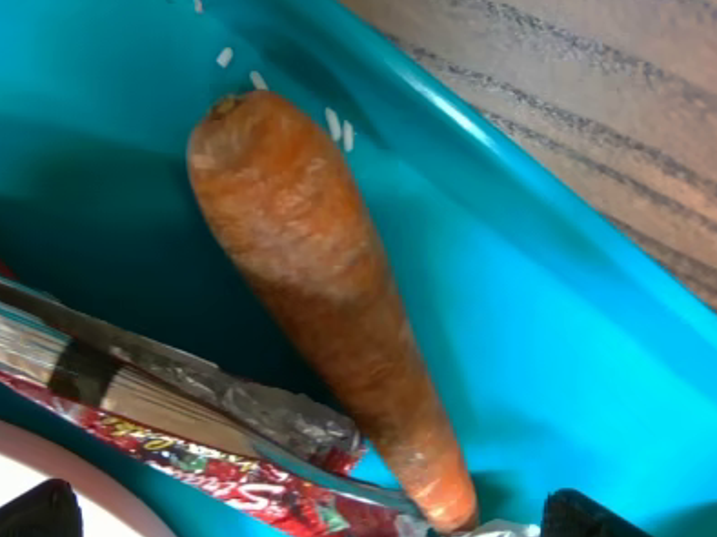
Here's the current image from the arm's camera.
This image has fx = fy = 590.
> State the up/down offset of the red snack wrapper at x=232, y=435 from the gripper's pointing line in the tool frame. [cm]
up 0.7
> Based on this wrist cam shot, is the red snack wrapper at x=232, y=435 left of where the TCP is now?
Yes
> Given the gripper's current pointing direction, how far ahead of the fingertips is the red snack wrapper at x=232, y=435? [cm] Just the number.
1.0
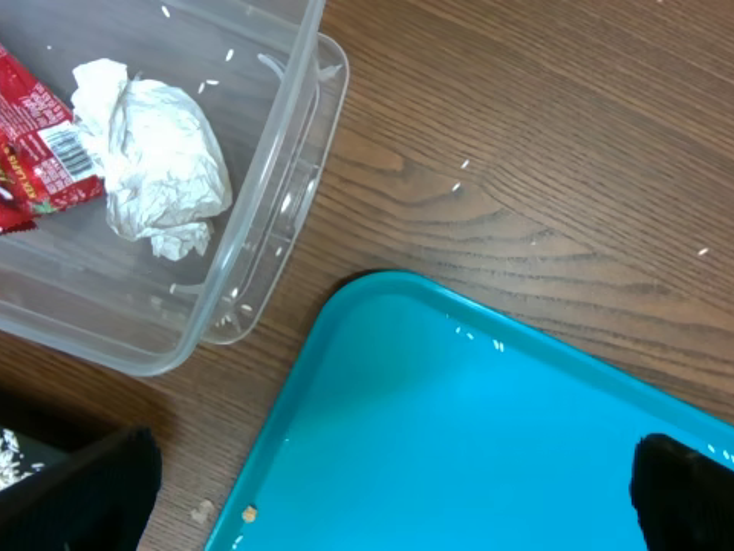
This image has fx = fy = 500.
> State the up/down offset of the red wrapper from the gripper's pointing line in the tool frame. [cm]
up 3.7
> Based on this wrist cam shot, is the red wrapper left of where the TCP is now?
Yes
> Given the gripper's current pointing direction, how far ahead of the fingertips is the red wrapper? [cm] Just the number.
17.8
